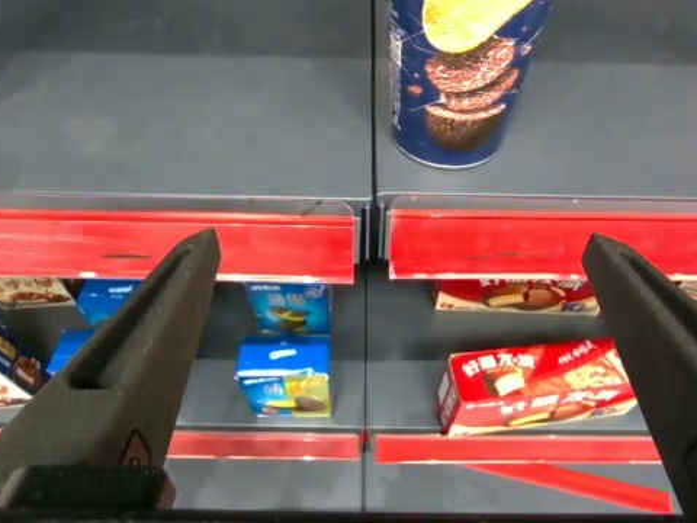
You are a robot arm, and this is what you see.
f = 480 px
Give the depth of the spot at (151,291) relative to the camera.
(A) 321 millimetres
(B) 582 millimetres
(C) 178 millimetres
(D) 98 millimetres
(D) 98 millimetres

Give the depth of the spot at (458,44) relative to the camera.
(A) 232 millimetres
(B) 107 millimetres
(A) 232 millimetres

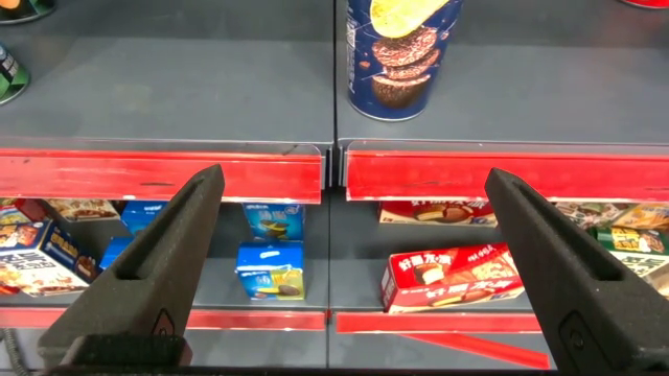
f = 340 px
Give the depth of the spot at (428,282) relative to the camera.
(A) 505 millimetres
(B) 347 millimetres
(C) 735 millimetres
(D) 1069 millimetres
(A) 505 millimetres

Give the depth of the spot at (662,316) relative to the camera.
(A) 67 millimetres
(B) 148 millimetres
(A) 67 millimetres

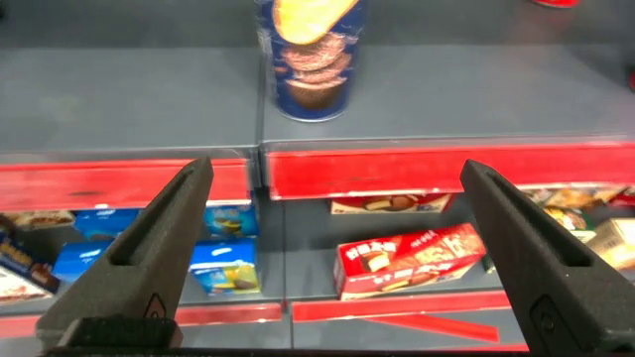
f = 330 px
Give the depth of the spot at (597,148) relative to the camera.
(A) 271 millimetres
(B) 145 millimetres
(A) 271 millimetres

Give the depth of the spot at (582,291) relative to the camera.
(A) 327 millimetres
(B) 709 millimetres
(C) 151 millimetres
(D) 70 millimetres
(D) 70 millimetres

